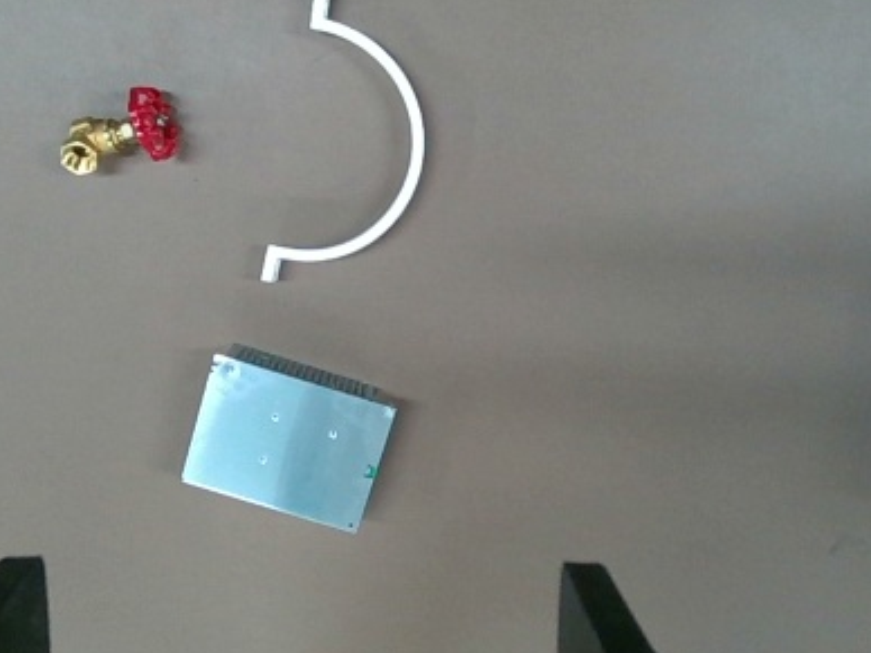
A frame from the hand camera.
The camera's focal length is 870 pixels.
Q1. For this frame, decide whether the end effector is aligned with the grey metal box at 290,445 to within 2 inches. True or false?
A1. False

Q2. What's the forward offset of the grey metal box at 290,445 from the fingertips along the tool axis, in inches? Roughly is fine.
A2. 17

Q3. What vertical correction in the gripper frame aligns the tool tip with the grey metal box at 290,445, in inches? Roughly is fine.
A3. 4 down

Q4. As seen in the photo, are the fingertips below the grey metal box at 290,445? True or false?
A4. True

